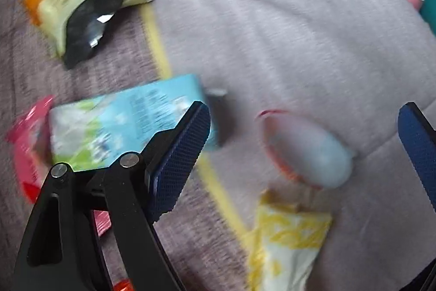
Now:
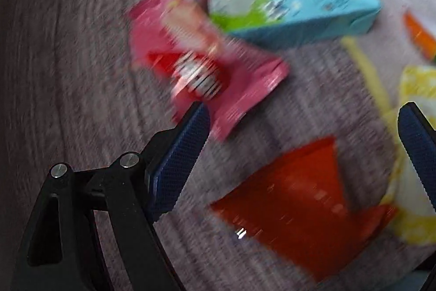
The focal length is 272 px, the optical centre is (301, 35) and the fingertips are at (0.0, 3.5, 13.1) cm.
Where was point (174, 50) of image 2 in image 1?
[36, 183]
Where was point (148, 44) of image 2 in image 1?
[23, 172]
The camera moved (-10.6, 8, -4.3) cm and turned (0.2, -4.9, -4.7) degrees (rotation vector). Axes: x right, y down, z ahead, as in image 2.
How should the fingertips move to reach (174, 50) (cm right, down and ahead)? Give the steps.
In image 1: (36, 183)
Lens distortion: too large to triangulate
Depth by eye ≈ 15.3 cm
Right of the camera ≈ -7.8 cm
Down from the camera ≈ 0.9 cm
From the fingertips = (right, down, depth) − fingertips = (-7.8, 0.9, 15.3) − (0.0, 3.5, 13.1) = (-7.8, -2.6, 2.2) cm
Between the fingers? no
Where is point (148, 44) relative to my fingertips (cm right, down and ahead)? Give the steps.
In image 1: (23, 172)
Lens distortion: too large to triangulate
Depth by eye ≈ 15.7 cm
Right of the camera ≈ -10.0 cm
Down from the camera ≈ 0.6 cm
From the fingertips = (right, down, depth) − fingertips = (-10.0, 0.6, 15.7) − (0.0, 3.5, 13.1) = (-10.0, -2.9, 2.6) cm
Between the fingers? no
